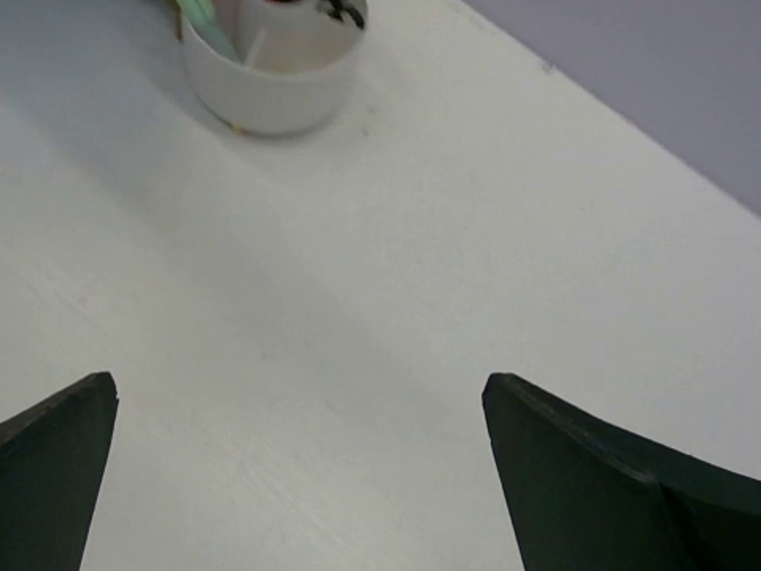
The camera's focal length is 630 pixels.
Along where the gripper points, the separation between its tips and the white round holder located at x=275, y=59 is 38 cm.
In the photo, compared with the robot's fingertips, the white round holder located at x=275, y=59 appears higher.
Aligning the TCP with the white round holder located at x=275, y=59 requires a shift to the left.
